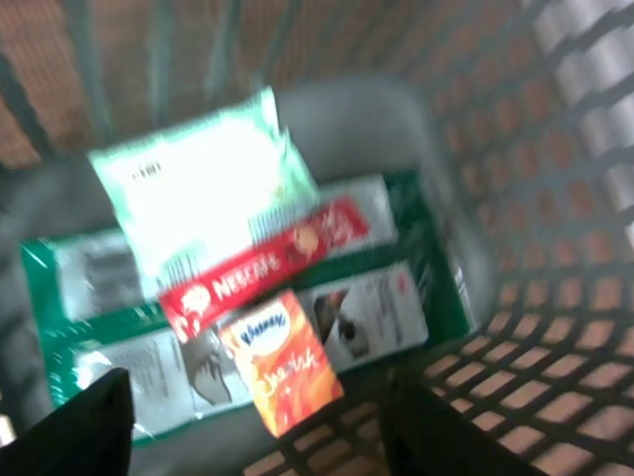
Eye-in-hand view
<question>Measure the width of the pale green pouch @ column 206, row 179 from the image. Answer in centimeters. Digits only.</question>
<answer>9.3</answer>
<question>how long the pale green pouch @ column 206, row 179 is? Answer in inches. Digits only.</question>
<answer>5.2</answer>
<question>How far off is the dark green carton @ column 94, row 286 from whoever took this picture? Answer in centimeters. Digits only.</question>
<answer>27.0</answer>
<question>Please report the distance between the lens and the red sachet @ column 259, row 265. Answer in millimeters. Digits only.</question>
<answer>291</answer>
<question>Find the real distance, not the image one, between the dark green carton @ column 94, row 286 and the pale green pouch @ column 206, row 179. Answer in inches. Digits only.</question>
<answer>3.9</answer>
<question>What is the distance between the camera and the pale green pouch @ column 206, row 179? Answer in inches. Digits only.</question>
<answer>11.1</answer>
